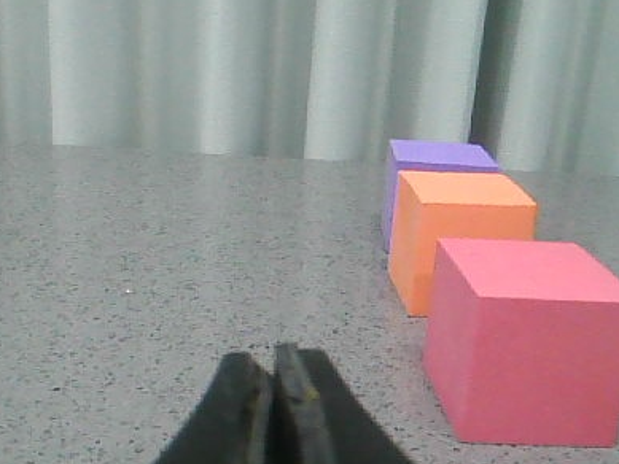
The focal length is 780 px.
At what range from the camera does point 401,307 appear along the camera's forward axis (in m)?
0.411

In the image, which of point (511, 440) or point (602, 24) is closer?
point (511, 440)

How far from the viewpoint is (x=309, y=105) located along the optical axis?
71.0 centimetres

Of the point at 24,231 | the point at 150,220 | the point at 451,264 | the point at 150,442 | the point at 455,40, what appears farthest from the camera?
the point at 455,40

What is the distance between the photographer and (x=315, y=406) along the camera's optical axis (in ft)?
0.324

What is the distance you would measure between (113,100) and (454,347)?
495mm

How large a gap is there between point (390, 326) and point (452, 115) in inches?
14.36

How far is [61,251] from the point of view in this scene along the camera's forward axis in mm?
452

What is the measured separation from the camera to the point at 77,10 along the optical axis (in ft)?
2.179

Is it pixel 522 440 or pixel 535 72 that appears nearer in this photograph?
pixel 522 440

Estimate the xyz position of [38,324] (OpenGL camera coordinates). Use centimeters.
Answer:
(-12.7, -4.4, -36.1)

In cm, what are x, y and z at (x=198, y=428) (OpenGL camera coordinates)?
(-1.4, -2.4, -9.4)

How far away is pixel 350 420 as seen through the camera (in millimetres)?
95

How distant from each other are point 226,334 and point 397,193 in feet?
0.433

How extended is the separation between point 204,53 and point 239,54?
0.031 metres

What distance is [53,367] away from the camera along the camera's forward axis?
0.326 m

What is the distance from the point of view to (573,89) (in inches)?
28.76

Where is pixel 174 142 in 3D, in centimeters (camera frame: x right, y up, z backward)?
(-12.7, 8.4, -72.6)

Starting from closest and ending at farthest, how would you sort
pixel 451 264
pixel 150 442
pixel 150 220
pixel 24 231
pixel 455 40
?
1. pixel 150 442
2. pixel 451 264
3. pixel 24 231
4. pixel 150 220
5. pixel 455 40

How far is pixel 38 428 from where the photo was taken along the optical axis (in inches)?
11.19

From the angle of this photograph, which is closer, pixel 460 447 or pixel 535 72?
pixel 460 447

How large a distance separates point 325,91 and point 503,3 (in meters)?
0.174

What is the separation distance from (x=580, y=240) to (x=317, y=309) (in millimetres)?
226
